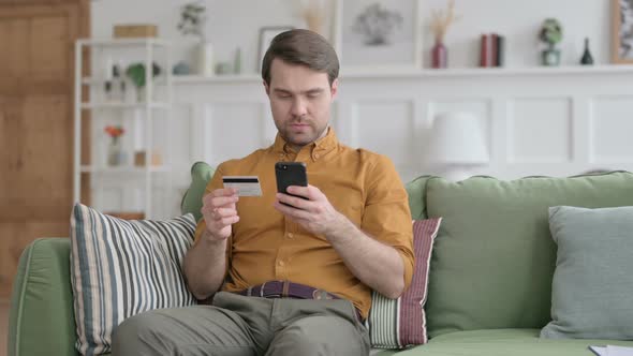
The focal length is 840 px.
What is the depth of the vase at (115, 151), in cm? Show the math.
Endpoints: (114, 135), (114, 166)
Actual size ≈ 21.6 cm
Size in the image = 166 - 135 = 31 px
Depth = focal length × actual size / size in the image = 840 × 21.6 / 31 = 585.3 cm
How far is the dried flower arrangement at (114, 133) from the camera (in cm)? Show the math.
Endpoints: (104, 130), (124, 130)
Actual size ≈ 14.3 cm
Size in the image = 124 - 104 = 20 px
Depth = focal length × actual size / size in the image = 840 × 14.3 / 20 = 600.6 cm
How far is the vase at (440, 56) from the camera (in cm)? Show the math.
Endpoints: (439, 41), (439, 68)
Actual size ≈ 17.5 cm
Size in the image = 68 - 41 = 27 px
Depth = focal length × actual size / size in the image = 840 × 17.5 / 27 = 544.4 cm
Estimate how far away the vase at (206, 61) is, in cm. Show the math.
Endpoints: (206, 41), (206, 76)
Actual size ≈ 23.7 cm
Size in the image = 76 - 41 = 35 px
Depth = focal length × actual size / size in the image = 840 × 23.7 / 35 = 568.8 cm
